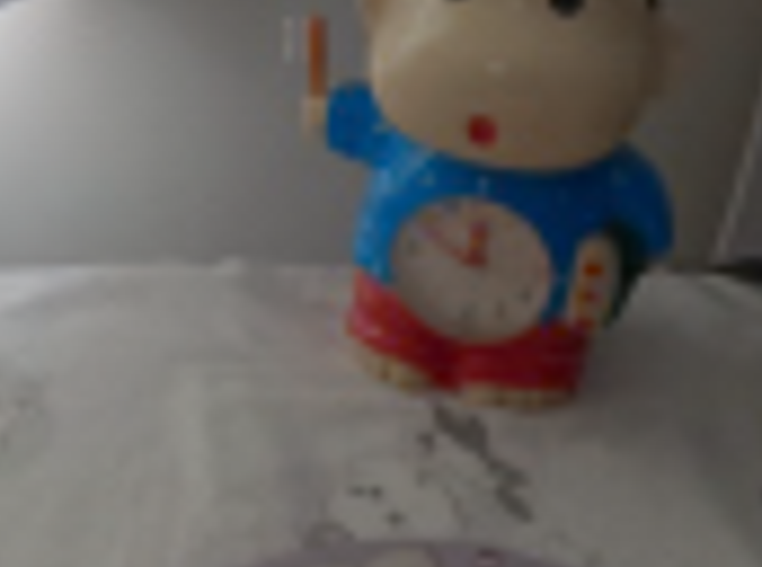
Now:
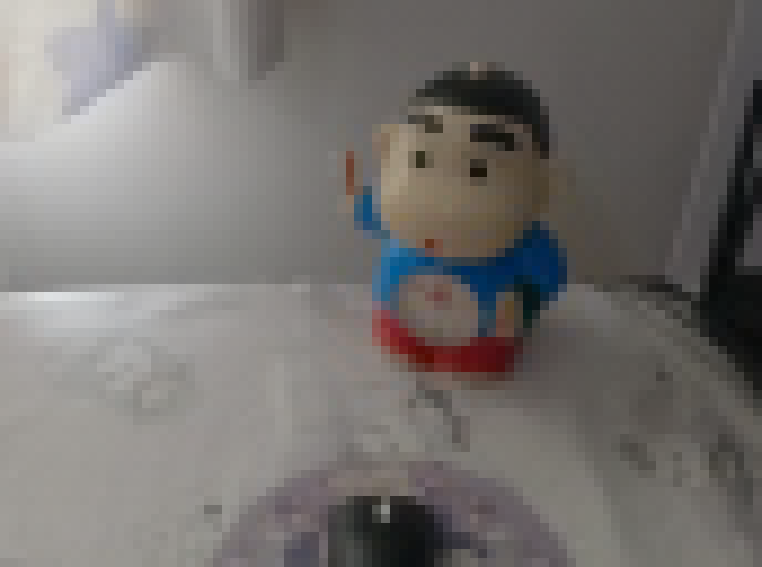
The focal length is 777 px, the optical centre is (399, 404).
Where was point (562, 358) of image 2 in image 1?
[649, 369]
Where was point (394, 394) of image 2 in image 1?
[394, 426]
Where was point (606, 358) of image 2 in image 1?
[711, 368]
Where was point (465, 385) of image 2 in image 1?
[510, 410]
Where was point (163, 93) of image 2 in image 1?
[53, 27]
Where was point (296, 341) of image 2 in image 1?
[221, 344]
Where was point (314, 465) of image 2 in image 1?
[254, 559]
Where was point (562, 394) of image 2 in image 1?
[664, 421]
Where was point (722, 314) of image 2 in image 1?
out of view
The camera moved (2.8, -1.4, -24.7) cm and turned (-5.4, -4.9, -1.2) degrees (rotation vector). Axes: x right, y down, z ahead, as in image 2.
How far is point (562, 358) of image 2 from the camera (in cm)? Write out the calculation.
Match in image 1: (649, 369)
Lens distortion: too large to triangulate
Depth by eye ~ 61.1 cm
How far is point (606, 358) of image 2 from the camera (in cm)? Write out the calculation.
Match in image 1: (711, 368)
Lens distortion: too large to triangulate
Depth by eye ~ 61.4 cm
